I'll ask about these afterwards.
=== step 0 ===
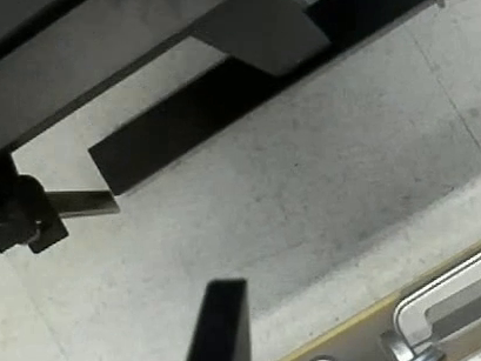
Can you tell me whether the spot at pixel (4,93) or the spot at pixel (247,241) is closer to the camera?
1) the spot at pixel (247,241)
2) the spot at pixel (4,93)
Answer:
2
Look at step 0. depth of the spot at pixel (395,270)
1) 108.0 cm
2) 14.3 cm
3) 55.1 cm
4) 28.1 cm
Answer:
1
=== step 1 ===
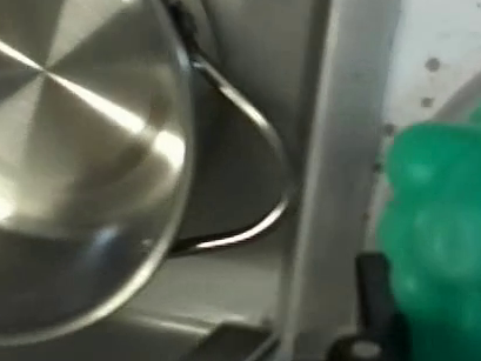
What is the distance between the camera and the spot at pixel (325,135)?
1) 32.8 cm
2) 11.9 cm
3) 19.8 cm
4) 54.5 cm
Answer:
3
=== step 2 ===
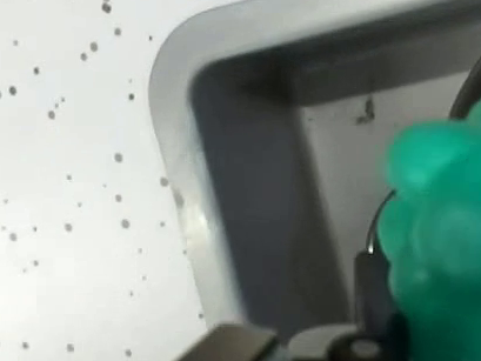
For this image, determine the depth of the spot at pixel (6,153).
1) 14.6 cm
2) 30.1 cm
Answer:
2
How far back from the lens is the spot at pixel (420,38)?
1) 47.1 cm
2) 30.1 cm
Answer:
2
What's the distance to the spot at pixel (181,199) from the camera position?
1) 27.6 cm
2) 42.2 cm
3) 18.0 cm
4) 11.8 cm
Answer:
1
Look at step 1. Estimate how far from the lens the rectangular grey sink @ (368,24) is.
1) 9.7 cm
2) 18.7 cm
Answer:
2
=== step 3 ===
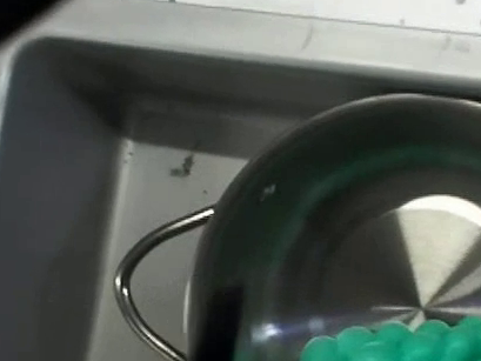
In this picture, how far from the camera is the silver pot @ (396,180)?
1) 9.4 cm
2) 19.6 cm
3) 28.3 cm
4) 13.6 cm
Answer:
3
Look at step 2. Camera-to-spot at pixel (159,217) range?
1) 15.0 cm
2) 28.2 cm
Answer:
2
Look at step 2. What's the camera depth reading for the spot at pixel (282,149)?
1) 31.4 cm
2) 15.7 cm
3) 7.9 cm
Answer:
1
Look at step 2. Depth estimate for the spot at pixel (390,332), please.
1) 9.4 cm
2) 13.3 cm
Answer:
2
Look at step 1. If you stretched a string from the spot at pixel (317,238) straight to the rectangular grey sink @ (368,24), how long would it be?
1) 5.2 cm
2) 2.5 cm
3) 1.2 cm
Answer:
1
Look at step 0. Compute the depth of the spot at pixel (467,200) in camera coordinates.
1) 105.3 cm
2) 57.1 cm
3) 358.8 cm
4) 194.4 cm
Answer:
1
